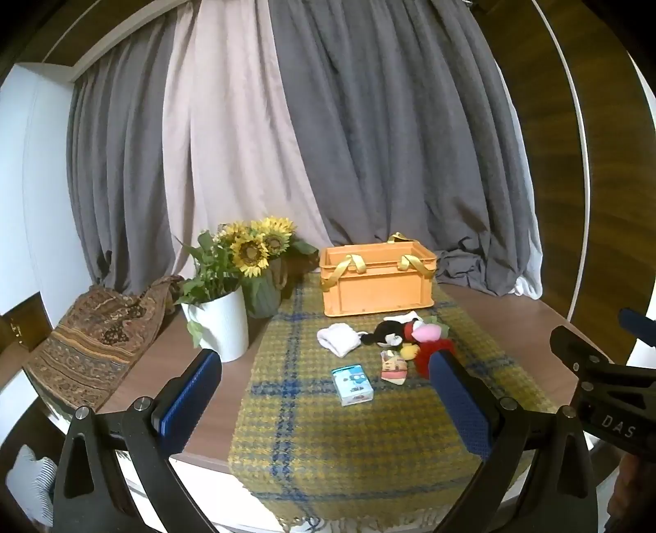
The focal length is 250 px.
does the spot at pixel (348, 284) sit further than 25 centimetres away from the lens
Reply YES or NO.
YES

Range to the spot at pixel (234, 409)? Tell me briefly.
37.1 centimetres, roughly.

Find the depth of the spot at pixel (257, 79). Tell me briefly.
Estimated at 56.9 centimetres.

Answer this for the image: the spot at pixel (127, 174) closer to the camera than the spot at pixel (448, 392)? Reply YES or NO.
NO

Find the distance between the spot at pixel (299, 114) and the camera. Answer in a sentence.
I'd estimate 64.0 centimetres.

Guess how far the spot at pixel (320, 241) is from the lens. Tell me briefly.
80.9 centimetres.

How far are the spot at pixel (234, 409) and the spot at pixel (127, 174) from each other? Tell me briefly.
Around 82.4 centimetres, point to point.

